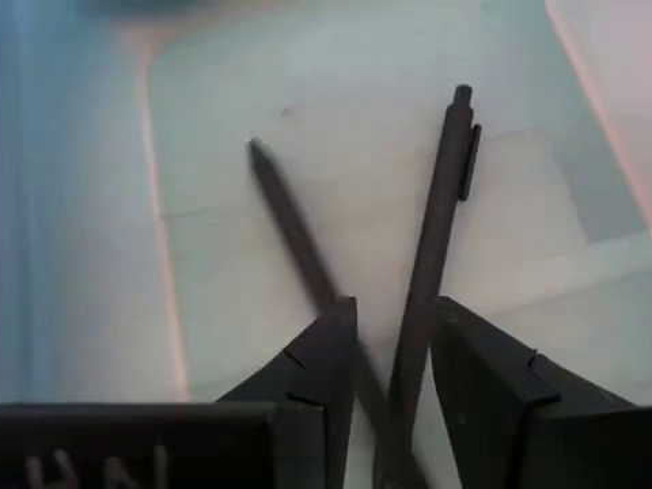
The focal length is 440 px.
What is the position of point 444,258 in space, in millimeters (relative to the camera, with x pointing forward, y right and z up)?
(147, 40, -5)

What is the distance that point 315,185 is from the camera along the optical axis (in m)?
0.163

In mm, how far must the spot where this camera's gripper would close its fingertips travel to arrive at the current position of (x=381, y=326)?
38

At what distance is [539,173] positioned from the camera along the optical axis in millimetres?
151

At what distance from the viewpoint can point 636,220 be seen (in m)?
0.141

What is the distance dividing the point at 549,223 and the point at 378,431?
89 millimetres

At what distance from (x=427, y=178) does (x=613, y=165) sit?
65 millimetres

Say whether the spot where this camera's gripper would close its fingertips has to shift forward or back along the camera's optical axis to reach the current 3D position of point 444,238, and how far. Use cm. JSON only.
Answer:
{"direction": "forward", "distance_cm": 3.8}

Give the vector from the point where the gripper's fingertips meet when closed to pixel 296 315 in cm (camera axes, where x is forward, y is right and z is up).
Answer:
(4.3, -2.7, -0.4)

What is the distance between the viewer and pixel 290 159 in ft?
0.548

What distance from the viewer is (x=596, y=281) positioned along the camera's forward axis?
13.8 cm

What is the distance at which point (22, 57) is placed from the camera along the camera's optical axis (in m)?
0.192

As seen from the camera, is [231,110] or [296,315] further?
[231,110]

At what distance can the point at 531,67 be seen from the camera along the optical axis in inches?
6.35

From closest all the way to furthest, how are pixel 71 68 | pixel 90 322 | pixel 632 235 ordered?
1. pixel 632 235
2. pixel 90 322
3. pixel 71 68

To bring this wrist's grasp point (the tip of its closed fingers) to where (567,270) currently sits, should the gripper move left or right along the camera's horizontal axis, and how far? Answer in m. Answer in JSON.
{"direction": "right", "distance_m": 0.063}

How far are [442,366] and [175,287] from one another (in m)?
0.105

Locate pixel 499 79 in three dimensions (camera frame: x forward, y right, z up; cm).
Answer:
(16.2, 6.6, 6.2)

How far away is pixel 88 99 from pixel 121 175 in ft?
0.124

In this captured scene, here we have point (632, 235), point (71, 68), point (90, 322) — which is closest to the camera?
point (632, 235)

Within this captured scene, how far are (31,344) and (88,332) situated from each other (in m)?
0.023

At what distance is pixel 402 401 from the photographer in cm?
13.5

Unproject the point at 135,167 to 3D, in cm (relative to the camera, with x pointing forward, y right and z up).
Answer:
(17.4, -7.3, 3.0)

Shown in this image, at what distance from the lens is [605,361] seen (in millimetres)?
132

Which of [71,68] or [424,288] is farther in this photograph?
[71,68]

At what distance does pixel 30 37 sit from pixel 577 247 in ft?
0.768

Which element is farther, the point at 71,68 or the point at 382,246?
the point at 71,68
